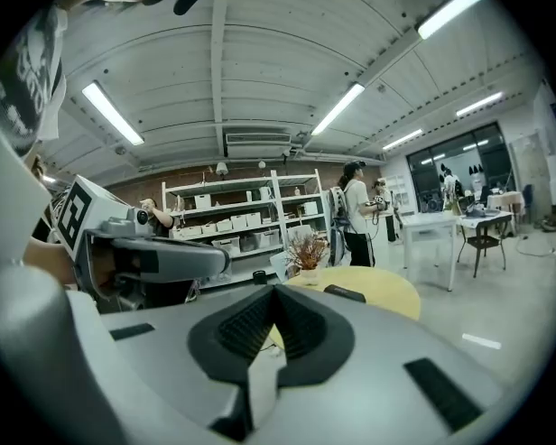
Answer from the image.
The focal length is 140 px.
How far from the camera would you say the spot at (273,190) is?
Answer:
Its depth is about 101.1 in.
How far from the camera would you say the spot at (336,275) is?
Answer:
Its depth is about 25.6 in.
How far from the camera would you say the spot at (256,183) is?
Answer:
Its depth is about 98.3 in.
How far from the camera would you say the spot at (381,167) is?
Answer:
Its depth is about 168.5 in.
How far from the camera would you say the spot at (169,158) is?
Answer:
Its depth is about 91.5 in.
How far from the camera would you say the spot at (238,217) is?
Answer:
Its depth is about 86.8 in.
